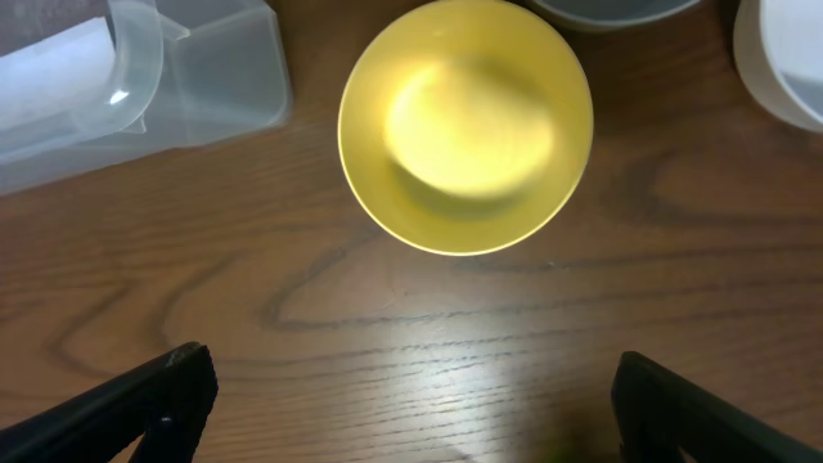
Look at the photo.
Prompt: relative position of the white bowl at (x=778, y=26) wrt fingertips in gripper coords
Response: right: 17.8 cm, then up: 7.7 cm, then forward: 15.2 cm

